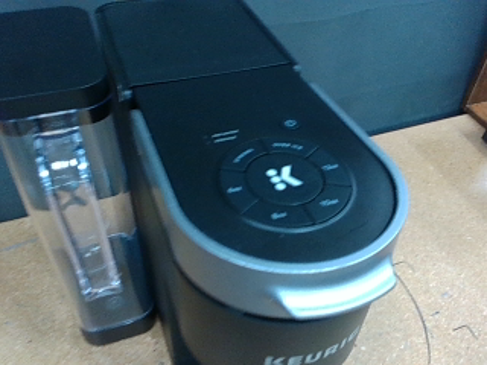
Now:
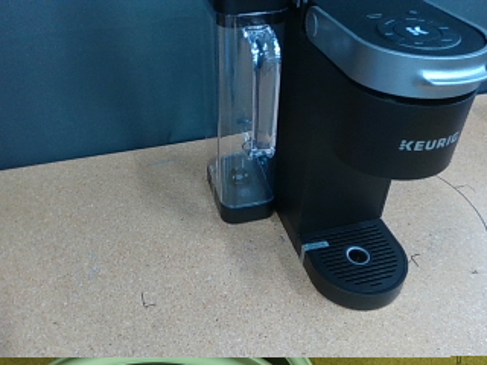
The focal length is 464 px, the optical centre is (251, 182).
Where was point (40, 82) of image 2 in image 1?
out of view
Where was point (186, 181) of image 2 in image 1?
[45, 276]
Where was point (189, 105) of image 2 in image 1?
hidden
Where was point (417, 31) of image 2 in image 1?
[285, 178]
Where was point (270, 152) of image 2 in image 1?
[115, 291]
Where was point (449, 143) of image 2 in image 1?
[345, 344]
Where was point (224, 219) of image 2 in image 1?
[87, 339]
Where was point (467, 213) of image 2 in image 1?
[403, 303]
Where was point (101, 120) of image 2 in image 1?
out of view
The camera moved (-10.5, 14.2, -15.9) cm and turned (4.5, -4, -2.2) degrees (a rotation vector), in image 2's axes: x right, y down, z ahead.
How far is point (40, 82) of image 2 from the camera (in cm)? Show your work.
In image 1: out of view, so can't triangulate
Depth ≈ 67.0 cm
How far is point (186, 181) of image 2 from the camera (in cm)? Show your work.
In image 1: (45, 276)
Lens distortion: small
Without the rotation = (45, 276) rotated by (-4.5, 4, 2.2) degrees = (75, 304)
Disparity in y = 304 − 181 = 123 px
Pixels from centre = 304 − 182 = 122 px
Depth = (focal length × move down − pixels from centre × move ahead) / disparity = (464 × 14.2 − 122 × (-15.9)) / 123 = (6588.8 − (-1939.8)) / 123 = 8528.6 / 123 = 69.3 cm
